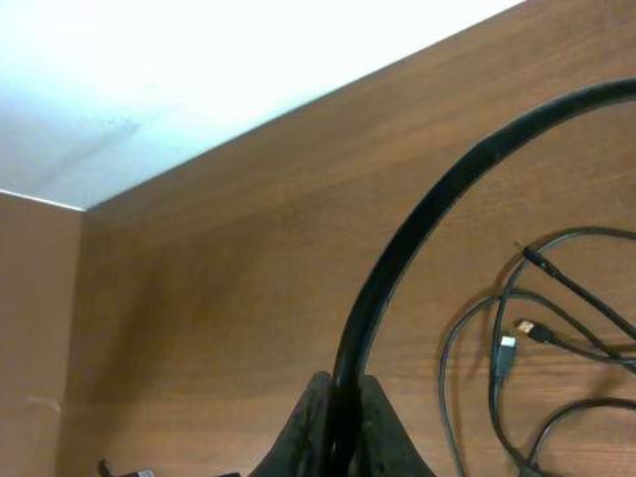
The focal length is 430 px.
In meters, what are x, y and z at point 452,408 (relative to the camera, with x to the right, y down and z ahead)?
(0.144, 0.182, 0.448)

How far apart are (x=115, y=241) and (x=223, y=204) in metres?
0.32

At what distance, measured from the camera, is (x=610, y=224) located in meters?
0.39

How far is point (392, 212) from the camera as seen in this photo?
543 millimetres

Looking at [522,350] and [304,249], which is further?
[304,249]

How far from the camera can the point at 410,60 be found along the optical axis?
57.5 cm

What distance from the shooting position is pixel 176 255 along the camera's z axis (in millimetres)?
790

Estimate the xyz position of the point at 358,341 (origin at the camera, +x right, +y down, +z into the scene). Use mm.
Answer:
(8, 21, 88)

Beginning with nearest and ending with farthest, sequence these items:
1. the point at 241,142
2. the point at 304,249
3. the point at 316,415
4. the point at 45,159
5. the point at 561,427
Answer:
the point at 316,415
the point at 561,427
the point at 304,249
the point at 241,142
the point at 45,159

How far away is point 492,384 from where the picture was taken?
429 millimetres

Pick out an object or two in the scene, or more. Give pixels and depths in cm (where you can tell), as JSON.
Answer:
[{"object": "cables", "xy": [603, 306]}, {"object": "white wall", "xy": [195, 80], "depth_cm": 61.6}]

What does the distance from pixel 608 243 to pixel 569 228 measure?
0.04m

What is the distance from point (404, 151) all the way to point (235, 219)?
309 millimetres

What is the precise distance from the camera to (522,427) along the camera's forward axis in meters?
0.41

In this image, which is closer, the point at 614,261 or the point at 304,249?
the point at 614,261

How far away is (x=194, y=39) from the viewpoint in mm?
542

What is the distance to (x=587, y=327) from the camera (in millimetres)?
388

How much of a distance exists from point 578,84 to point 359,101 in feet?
0.92
